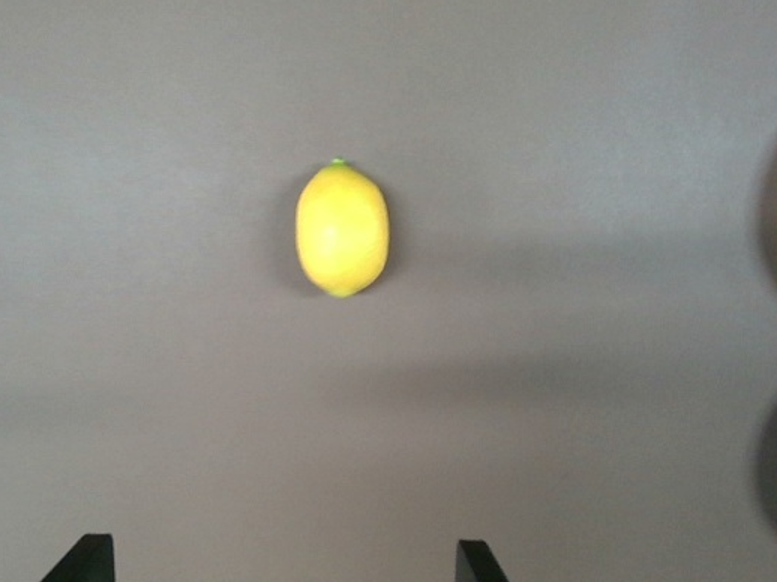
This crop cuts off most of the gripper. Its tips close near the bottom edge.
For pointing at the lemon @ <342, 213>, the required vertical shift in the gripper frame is up.
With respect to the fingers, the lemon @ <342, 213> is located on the right.
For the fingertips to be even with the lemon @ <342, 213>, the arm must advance 22 centimeters.
